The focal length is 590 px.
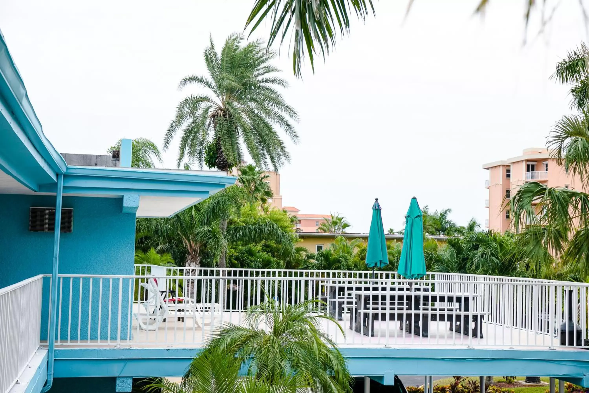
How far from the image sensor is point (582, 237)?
10.1 m

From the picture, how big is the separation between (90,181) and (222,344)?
9.31ft

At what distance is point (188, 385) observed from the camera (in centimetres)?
675

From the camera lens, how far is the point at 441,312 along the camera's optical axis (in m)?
9.59

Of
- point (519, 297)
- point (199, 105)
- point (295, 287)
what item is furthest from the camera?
point (199, 105)

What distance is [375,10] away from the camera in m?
3.53

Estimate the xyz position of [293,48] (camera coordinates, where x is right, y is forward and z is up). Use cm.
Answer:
(-1, 345, 86)

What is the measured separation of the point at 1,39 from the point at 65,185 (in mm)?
5508

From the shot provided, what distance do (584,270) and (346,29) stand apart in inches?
341

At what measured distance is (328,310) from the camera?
9180mm

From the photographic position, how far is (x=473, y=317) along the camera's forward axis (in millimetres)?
11453

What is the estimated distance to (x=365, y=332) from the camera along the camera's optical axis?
1023 cm

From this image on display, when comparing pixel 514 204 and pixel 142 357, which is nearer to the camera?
pixel 142 357

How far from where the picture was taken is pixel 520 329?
10.8 m

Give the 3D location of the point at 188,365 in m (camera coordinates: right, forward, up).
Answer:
(-1.52, 8.50, -2.42)

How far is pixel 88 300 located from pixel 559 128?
28.3ft

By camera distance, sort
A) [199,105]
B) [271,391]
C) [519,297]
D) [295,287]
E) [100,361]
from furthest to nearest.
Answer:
[199,105]
[295,287]
[519,297]
[100,361]
[271,391]

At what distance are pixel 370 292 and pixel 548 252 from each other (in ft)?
11.7

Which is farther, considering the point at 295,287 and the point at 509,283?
the point at 295,287

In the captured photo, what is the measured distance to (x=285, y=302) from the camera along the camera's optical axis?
11102mm

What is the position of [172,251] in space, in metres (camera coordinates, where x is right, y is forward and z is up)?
(-4.76, 23.11, -2.15)

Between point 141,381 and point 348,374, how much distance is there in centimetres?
277

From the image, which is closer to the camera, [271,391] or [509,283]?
[271,391]
